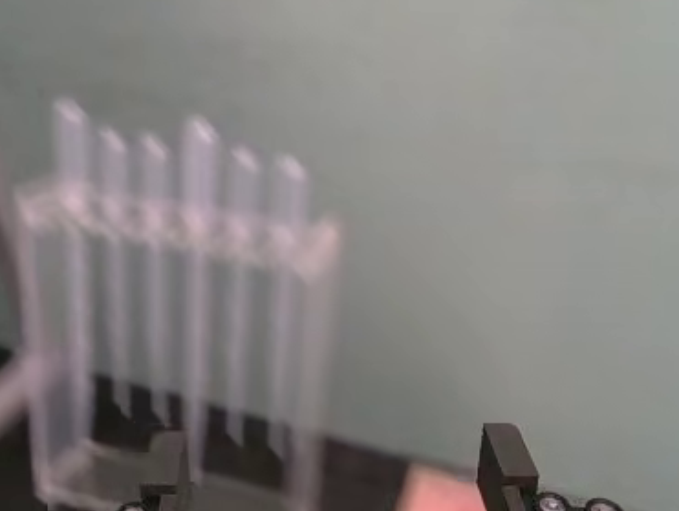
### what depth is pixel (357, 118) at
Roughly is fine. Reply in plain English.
Somewhere near 73 centimetres.

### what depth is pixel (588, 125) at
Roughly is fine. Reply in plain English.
Somewhere near 67 centimetres.

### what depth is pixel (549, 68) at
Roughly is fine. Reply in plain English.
Somewhere near 66 centimetres.

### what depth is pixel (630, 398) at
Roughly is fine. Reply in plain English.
Somewhere near 77 centimetres.

